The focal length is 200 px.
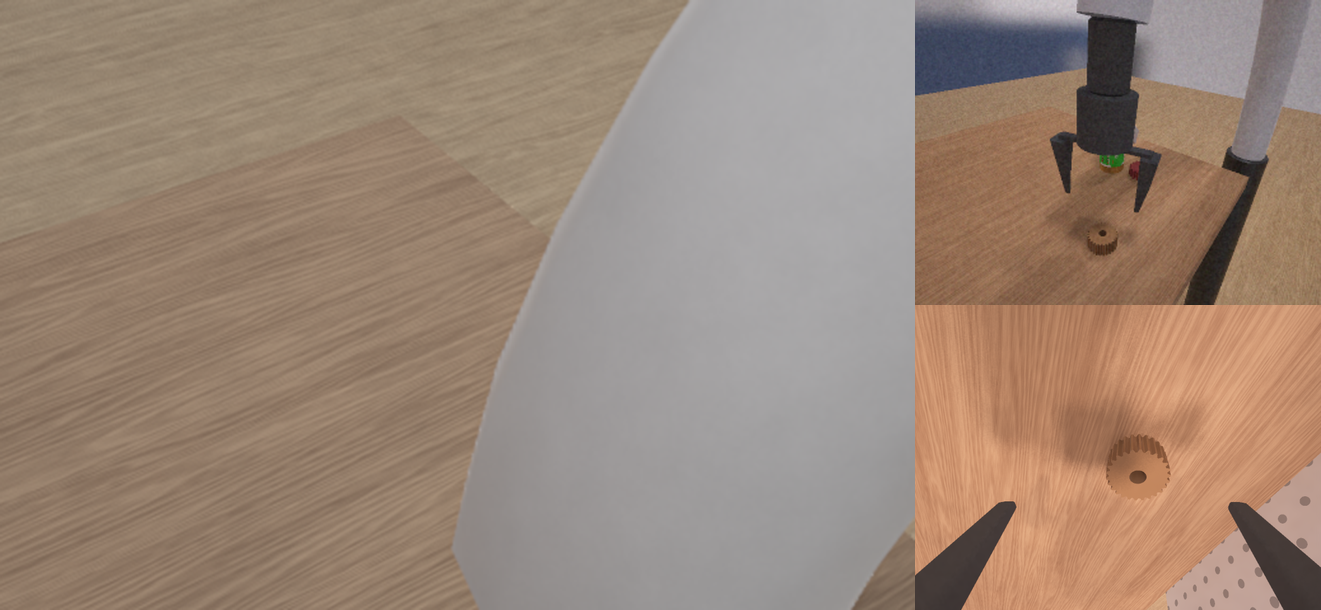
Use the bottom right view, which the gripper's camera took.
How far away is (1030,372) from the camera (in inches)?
4.64

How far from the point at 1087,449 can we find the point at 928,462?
0.131 meters

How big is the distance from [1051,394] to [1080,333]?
3.9cm

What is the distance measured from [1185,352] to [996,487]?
0.573 ft

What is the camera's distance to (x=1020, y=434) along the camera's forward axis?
14.1 cm

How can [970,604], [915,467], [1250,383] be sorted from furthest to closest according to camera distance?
[970,604] > [915,467] > [1250,383]

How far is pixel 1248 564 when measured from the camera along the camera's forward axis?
1.491 feet

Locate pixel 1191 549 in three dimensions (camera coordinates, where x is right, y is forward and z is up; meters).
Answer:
(0.076, 0.205, -0.095)

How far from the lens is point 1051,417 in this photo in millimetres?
133

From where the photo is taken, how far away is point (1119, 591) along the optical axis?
265mm

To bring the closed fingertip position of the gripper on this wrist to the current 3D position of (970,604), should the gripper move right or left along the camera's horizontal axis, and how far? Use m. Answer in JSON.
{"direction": "left", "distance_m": 0.236}

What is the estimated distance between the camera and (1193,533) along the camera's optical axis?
191 millimetres

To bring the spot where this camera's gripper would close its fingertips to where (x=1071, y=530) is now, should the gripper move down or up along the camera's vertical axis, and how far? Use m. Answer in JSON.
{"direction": "down", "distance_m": 0.052}

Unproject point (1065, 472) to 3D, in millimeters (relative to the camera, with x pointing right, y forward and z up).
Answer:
(-42, 158, -12)

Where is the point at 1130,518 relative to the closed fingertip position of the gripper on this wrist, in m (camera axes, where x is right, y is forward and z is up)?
(0.010, 0.096, -0.036)

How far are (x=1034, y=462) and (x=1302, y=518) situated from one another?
48.7 centimetres

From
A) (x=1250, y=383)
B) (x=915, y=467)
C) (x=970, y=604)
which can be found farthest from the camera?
(x=970, y=604)

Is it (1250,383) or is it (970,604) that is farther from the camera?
(970,604)

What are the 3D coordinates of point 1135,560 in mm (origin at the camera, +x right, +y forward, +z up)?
(20, 221, -114)

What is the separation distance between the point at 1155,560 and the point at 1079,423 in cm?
17.5

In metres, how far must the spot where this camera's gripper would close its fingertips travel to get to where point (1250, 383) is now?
0.102

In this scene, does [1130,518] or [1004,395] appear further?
[1130,518]

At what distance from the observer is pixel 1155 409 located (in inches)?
4.96

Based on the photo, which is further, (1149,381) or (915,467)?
(915,467)

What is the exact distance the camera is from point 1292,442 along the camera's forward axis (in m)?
0.134

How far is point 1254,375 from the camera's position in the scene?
112 millimetres

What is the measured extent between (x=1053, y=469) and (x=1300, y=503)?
479 millimetres
